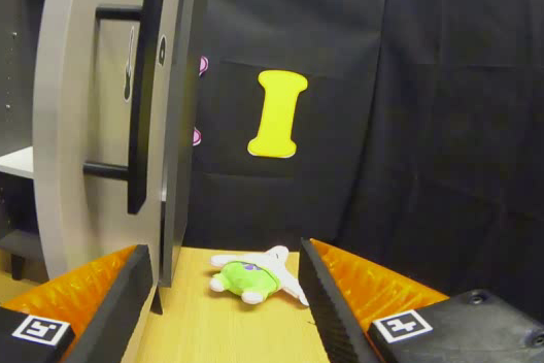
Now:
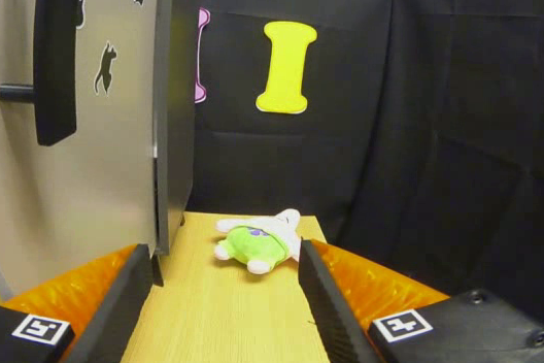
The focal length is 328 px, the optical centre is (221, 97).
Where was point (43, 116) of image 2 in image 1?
[131, 193]
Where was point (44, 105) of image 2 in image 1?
[133, 183]
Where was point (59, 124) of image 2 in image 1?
[138, 195]
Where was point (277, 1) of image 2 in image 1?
[272, 50]
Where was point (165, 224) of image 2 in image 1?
[168, 259]
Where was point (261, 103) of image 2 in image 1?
[252, 148]
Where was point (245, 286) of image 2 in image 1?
[240, 314]
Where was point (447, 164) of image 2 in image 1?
[427, 203]
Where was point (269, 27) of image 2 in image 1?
[263, 75]
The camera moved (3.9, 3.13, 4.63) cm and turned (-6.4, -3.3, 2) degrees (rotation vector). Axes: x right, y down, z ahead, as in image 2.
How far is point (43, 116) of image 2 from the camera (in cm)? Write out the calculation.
In image 1: (131, 193)
Lens distortion: too large to triangulate
Depth ≈ 12.5 cm
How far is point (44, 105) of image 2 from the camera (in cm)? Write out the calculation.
In image 1: (133, 183)
Lens distortion: too large to triangulate
Depth ≈ 12.5 cm
